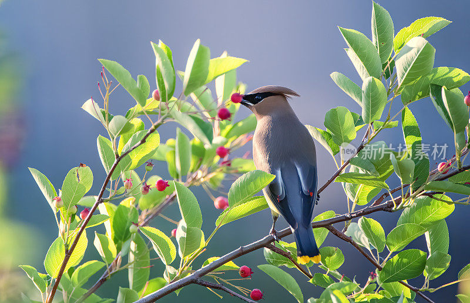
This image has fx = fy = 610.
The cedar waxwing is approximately 54 millimeters in width.
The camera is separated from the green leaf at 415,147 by 487 millimeters.
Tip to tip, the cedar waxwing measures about 164 millimeters.
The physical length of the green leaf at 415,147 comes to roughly 63 millimeters.
